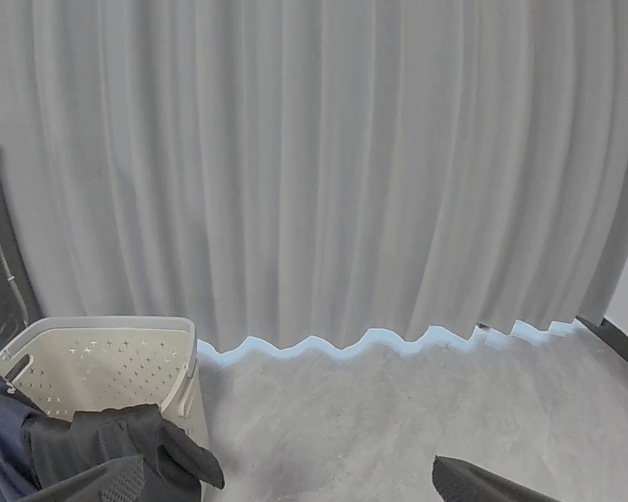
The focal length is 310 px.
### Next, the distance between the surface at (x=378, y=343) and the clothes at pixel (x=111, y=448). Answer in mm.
937mm

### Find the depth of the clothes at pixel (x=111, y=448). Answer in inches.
It's about 11.2in away.

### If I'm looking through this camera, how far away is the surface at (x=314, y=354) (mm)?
I'd say 1009mm.

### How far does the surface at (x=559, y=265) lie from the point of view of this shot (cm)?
Close to 103.2cm.

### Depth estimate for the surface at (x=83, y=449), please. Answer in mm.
It's about 283mm away.

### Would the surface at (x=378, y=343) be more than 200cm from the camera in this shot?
no

